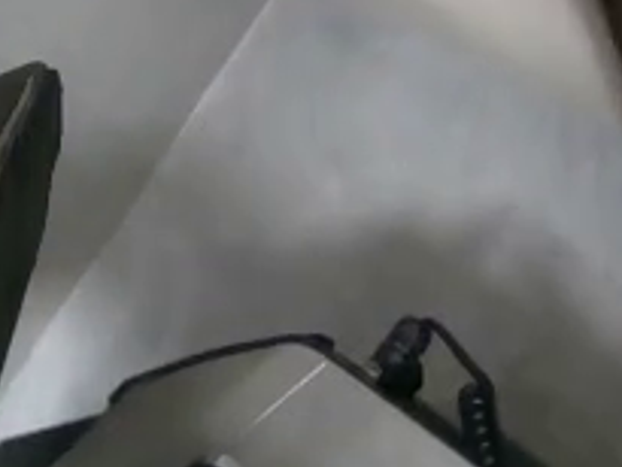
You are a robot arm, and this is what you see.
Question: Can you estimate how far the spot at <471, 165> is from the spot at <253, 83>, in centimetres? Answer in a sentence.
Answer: Measured point to point, the spot at <253, 83> and the spot at <471, 165> are 25 cm apart.

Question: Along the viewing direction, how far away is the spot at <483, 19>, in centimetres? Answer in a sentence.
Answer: The spot at <483, 19> lies at roughly 65 cm from the camera.

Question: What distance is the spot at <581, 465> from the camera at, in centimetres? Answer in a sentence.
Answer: The distance from the camera to the spot at <581, 465> is 78 cm.

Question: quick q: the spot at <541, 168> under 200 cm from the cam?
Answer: Yes.

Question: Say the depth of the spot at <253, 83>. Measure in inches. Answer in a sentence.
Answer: The spot at <253, 83> lies at roughly 39 in from the camera.

